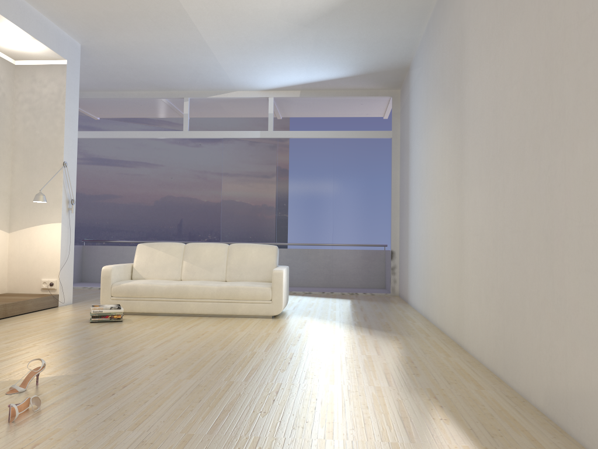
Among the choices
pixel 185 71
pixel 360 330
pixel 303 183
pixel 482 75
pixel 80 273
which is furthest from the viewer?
pixel 80 273

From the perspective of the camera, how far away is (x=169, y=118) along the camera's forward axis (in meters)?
14.8

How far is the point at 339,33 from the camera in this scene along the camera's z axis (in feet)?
21.9

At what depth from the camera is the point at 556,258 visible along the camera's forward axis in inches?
99.2

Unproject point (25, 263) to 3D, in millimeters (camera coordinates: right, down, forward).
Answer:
(-3570, 507, 6758)

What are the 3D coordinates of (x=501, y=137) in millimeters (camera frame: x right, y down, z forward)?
(1329, -569, 3401)

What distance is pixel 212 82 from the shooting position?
28.9 feet

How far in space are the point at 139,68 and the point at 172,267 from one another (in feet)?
11.5

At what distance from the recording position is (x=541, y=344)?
8.84 feet

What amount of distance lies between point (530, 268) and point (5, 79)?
6.69 metres

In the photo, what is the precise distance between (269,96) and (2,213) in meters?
4.68

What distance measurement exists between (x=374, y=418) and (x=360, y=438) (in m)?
0.29

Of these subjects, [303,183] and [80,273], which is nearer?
[303,183]

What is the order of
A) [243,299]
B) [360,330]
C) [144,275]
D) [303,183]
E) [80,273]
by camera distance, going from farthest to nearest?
[80,273], [303,183], [144,275], [243,299], [360,330]

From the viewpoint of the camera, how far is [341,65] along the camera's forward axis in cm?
786

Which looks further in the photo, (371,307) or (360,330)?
(371,307)

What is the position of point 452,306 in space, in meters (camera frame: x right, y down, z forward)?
(1.41, 0.76, 4.78)

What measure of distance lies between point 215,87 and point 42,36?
128 inches

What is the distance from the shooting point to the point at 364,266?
9.02 metres

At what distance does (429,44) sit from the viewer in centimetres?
616

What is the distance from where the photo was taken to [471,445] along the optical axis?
2.22 m

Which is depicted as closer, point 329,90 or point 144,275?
point 144,275

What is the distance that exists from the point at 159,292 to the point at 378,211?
172 inches
